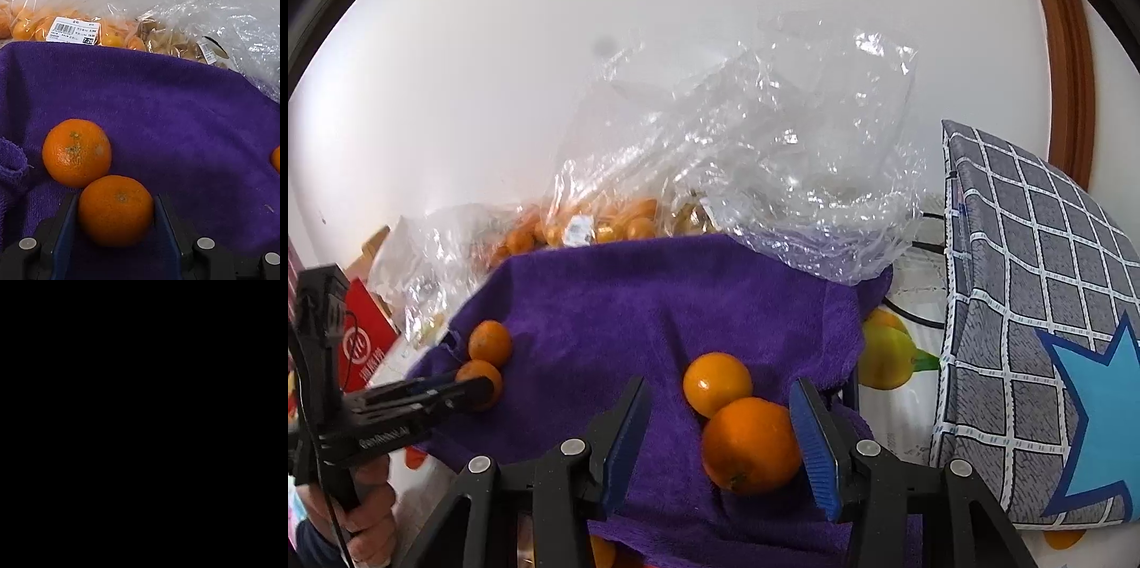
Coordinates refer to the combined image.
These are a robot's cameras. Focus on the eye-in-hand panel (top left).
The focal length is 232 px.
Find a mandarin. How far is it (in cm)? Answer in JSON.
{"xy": [115, 211], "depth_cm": 10.3}
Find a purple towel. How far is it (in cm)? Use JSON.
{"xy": [158, 105], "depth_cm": 21.6}
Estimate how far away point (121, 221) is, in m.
0.102
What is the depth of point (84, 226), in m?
0.107
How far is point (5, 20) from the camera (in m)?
0.243
